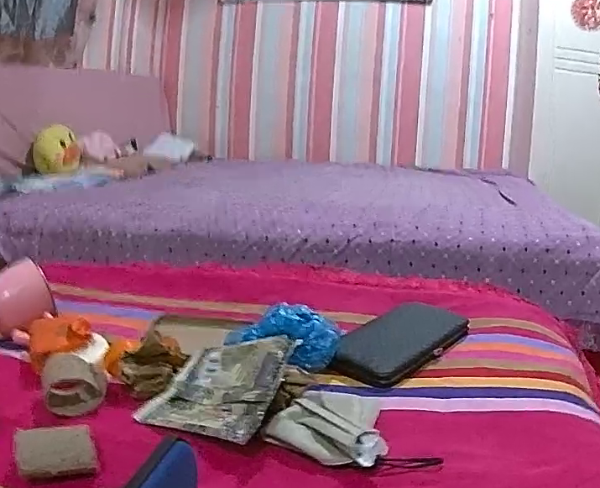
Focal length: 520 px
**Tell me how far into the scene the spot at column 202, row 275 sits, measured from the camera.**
0.644 m

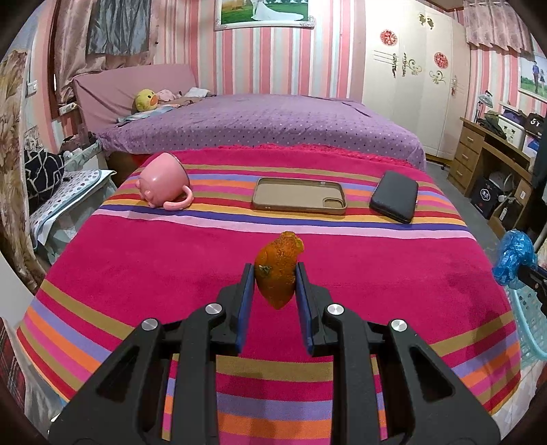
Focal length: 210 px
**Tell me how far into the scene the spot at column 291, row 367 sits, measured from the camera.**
0.142 m

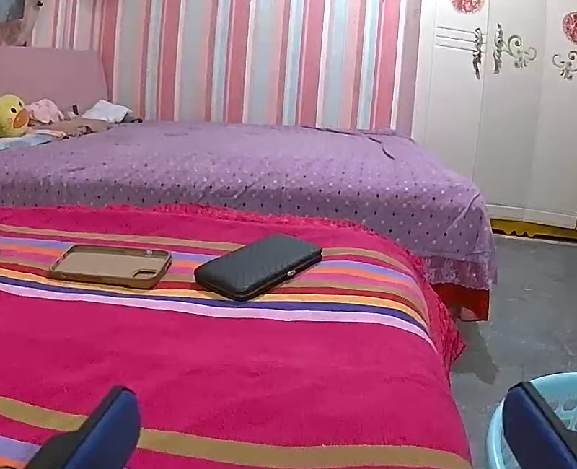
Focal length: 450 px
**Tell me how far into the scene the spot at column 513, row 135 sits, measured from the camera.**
2.351 m

